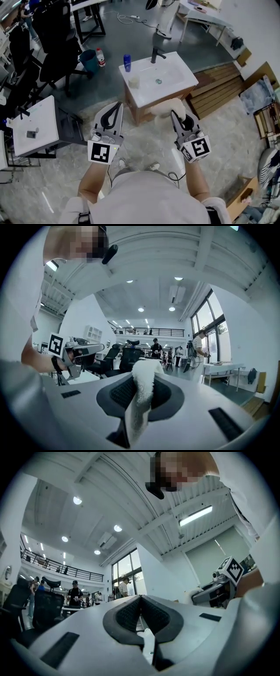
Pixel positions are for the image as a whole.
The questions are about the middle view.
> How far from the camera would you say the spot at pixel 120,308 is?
Approximately 7.912 m
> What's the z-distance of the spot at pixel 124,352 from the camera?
Approximately 1.881 m
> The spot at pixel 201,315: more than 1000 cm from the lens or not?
No
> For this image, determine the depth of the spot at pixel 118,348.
Approximately 1.911 m
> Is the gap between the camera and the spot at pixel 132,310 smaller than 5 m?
No
